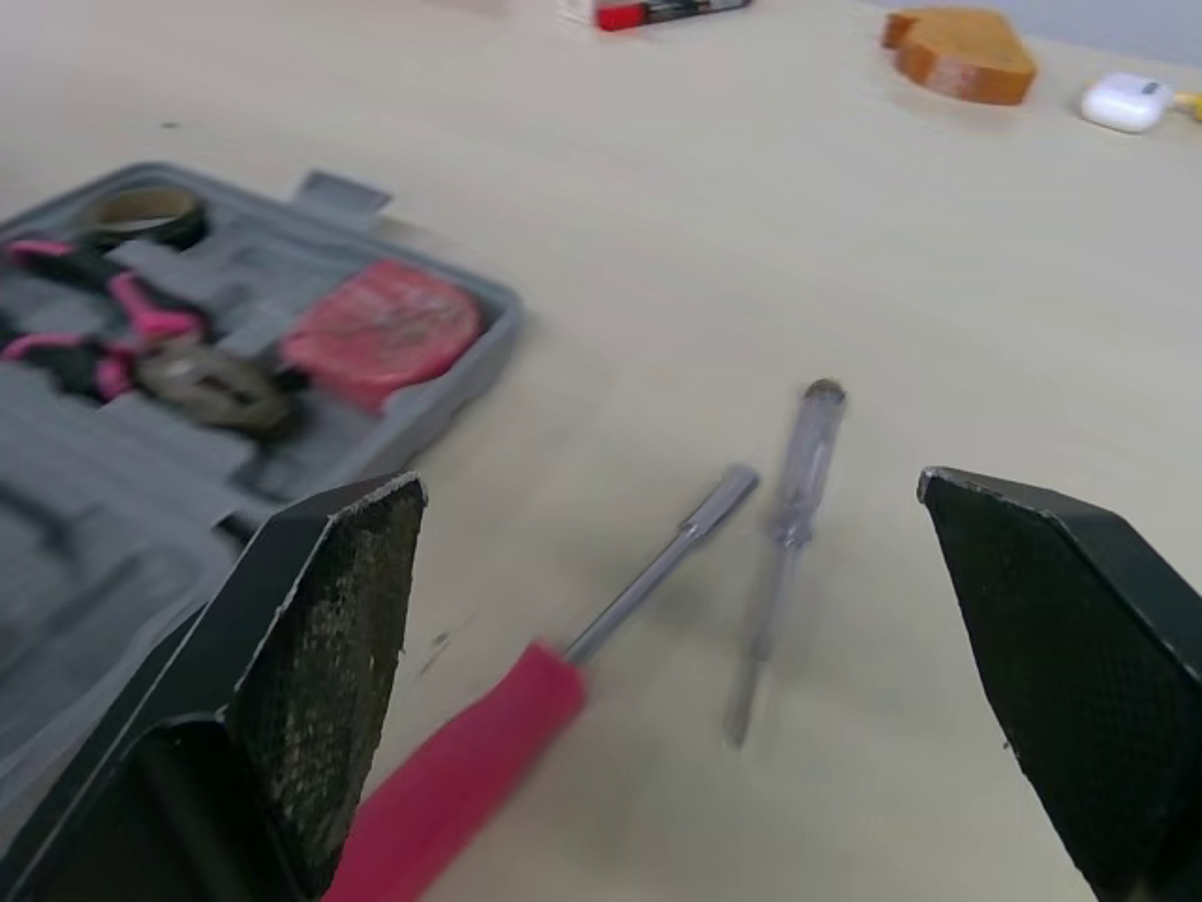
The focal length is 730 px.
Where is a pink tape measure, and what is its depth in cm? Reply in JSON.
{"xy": [385, 326], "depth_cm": 24.2}
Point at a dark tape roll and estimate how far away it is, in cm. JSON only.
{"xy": [143, 211], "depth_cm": 28.9}
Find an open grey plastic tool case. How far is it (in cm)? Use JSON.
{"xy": [436, 401], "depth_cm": 22.6}
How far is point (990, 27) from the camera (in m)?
0.447
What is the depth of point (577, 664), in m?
0.188
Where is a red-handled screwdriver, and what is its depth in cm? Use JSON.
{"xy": [493, 739], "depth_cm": 16.5}
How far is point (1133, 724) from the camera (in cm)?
6.2
